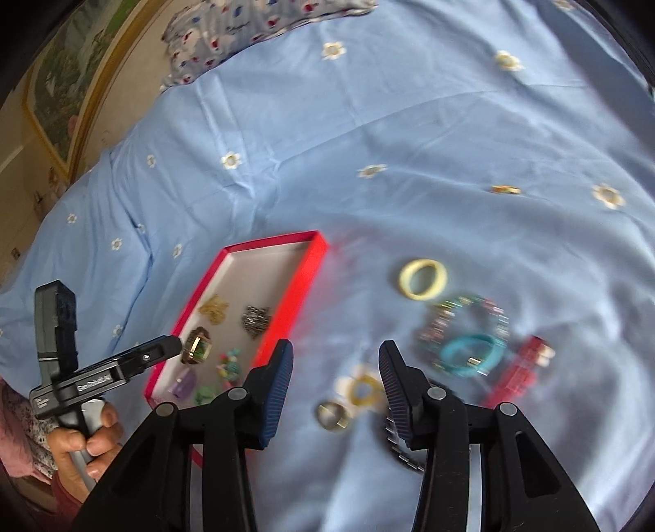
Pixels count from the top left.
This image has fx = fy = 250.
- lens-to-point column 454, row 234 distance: 20.8cm
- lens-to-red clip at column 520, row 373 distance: 11.7cm
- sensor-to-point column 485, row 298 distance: 16.5cm
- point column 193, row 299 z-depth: 35.9cm
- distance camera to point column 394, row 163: 33.7cm
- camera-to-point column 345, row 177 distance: 37.9cm
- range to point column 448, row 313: 17.7cm
